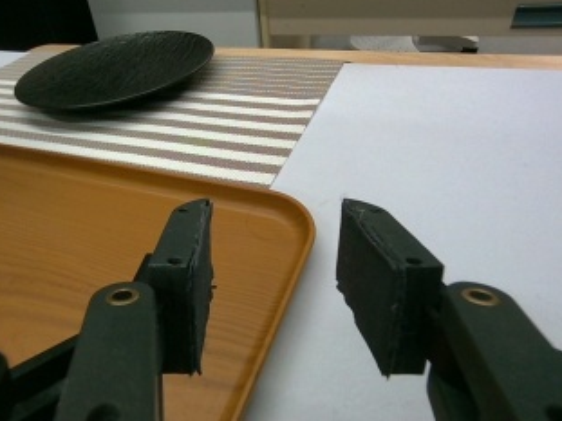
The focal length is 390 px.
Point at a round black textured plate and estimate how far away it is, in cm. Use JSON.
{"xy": [112, 71], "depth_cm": 43.2}
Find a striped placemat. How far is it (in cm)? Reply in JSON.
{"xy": [219, 130], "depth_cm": 31.9}
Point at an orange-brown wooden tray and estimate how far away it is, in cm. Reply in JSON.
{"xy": [51, 230], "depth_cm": 24.0}
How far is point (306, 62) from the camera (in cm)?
41.2
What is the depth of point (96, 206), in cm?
25.4
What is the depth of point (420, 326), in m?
0.072
